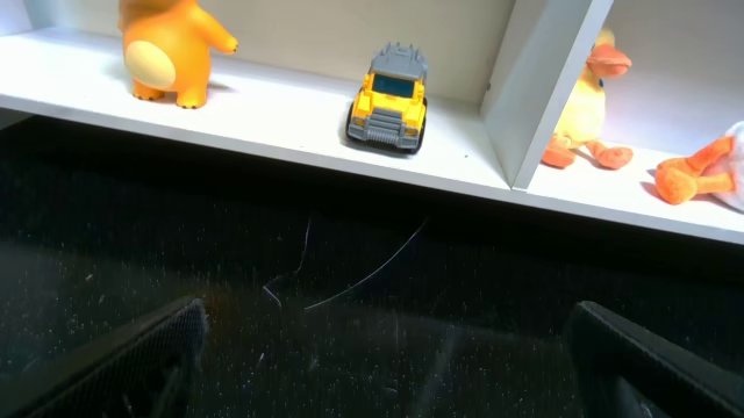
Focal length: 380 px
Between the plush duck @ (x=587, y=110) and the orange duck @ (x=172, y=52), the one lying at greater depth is the plush duck.
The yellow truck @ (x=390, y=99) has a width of 5.2 centimetres.
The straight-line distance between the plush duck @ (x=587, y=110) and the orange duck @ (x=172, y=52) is 36.1 centimetres.
